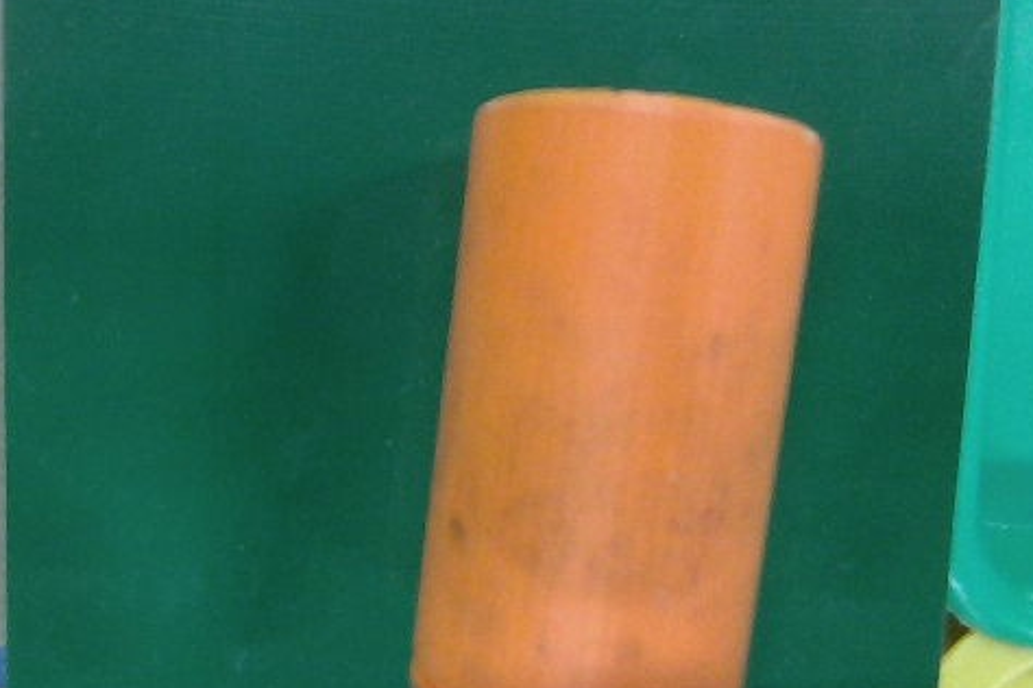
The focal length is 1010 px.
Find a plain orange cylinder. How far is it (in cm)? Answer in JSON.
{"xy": [637, 229], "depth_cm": 12.1}
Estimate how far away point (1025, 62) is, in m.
0.223
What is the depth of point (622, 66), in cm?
15.2
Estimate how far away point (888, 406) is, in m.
0.161
